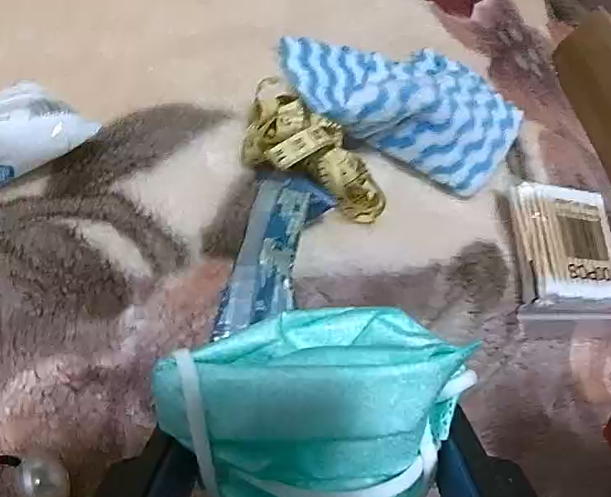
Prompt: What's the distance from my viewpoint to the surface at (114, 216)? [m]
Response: 0.202 metres.

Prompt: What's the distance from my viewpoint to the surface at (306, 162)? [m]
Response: 0.230 metres.

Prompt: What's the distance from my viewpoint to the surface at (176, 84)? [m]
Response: 0.243 metres.

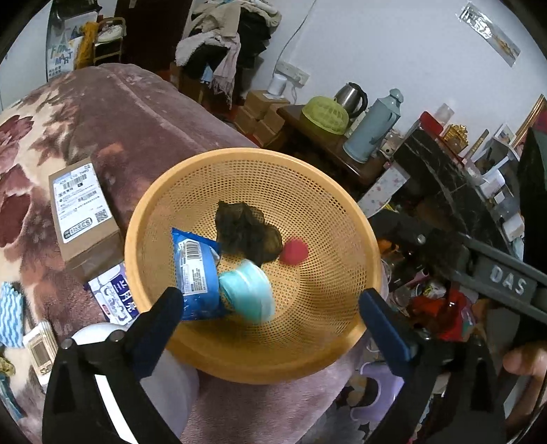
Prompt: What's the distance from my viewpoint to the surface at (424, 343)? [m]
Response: 0.059 metres.

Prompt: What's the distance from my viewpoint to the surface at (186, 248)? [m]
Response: 0.235 metres.

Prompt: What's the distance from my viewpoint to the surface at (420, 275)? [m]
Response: 0.960 metres.

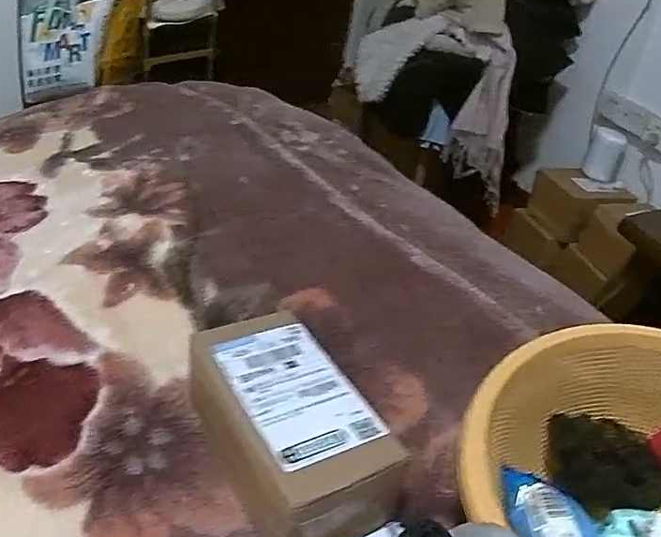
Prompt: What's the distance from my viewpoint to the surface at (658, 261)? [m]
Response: 0.970 metres.

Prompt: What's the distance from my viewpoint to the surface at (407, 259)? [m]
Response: 0.605 metres.

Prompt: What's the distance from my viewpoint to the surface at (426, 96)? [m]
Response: 1.555 metres.

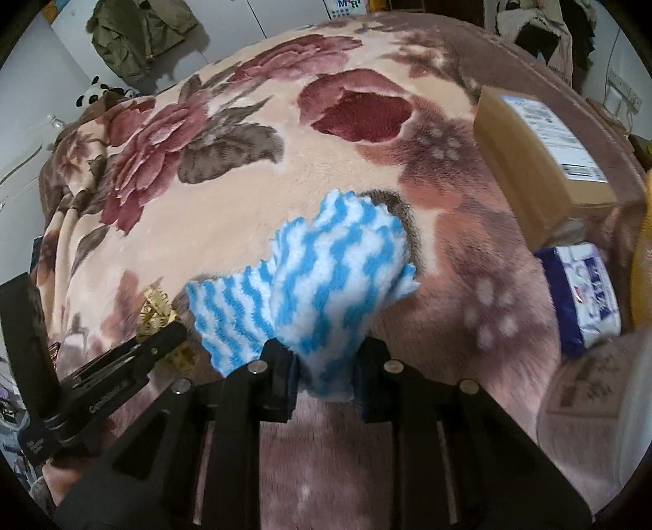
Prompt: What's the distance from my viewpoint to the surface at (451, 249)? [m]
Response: 0.186 metres.

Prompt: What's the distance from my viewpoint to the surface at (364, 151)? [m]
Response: 0.256 metres.

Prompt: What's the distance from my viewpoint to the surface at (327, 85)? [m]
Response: 0.359 metres.

